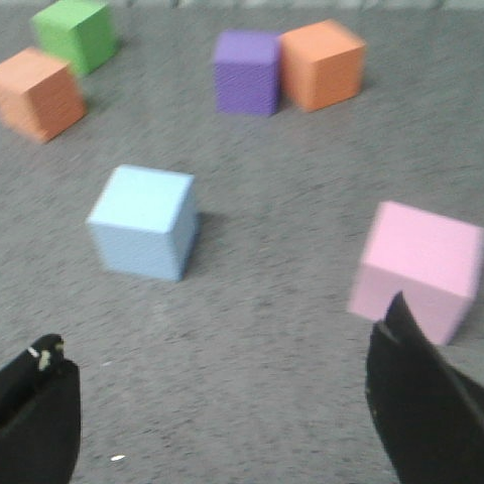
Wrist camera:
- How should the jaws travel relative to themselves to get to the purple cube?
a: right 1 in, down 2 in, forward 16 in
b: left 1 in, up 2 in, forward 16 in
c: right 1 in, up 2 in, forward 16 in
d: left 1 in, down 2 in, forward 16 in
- c
